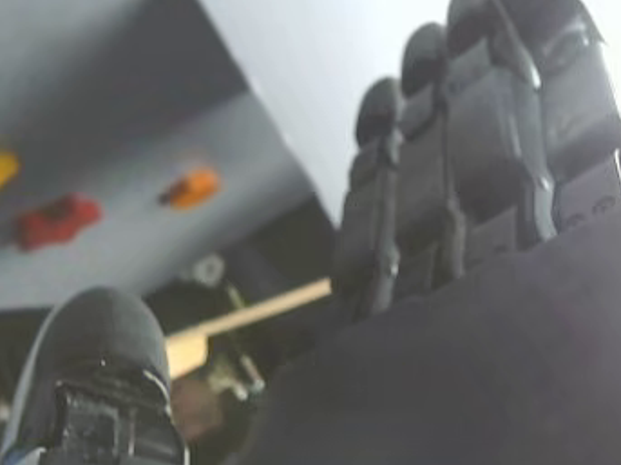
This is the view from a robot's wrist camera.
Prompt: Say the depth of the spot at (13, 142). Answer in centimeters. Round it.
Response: Roughly 36cm from the viewpoint.

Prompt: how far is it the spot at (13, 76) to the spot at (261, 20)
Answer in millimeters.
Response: About 126mm apart.

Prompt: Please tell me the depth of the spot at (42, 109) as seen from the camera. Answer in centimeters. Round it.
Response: The camera is 34cm from the spot at (42, 109).

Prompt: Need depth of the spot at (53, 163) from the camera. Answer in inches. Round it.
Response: Maybe 16in.

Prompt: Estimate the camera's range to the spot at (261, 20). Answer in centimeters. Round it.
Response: Estimated at 27cm.

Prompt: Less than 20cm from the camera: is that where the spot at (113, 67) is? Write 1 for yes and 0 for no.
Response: 0

